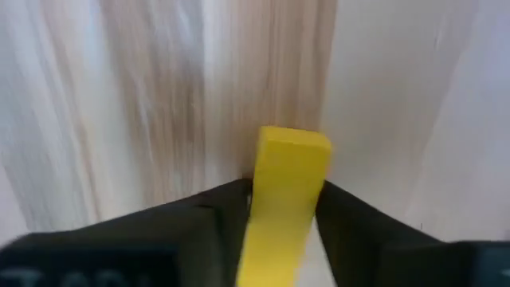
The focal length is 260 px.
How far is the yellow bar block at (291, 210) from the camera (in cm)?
9.8
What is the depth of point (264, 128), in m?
0.096
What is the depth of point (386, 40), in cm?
8.6
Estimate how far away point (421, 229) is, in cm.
11.4
